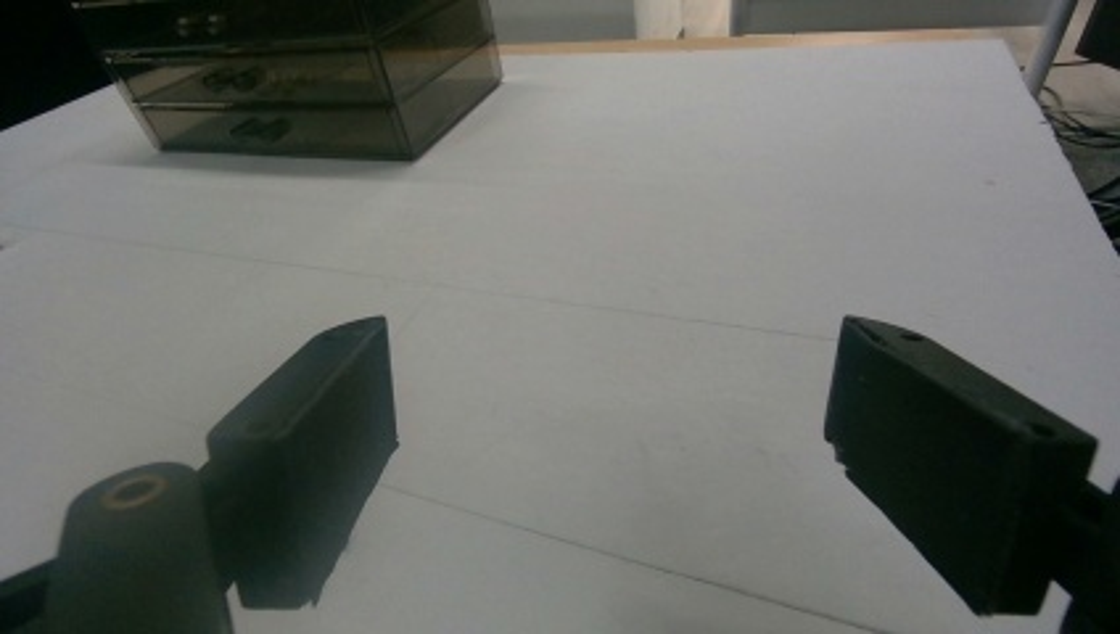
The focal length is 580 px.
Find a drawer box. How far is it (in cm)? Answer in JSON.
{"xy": [299, 80], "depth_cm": 33.8}
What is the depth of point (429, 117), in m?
0.353
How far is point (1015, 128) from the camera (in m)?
0.283
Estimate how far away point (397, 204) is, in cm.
31.1
